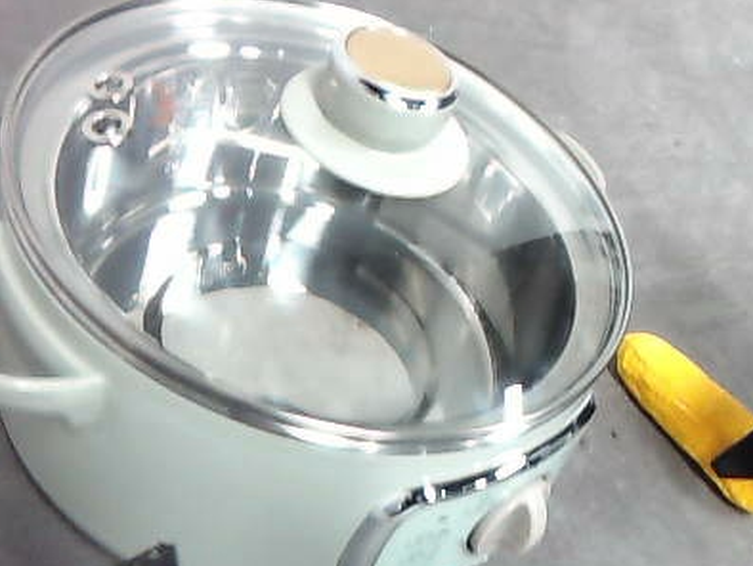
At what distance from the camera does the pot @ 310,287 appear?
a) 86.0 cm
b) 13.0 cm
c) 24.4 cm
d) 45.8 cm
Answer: d
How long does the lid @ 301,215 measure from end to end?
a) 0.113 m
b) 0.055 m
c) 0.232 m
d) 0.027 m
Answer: c
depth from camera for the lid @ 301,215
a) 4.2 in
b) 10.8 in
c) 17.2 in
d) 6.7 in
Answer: c
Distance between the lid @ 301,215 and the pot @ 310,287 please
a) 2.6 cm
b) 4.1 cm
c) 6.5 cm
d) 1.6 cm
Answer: b
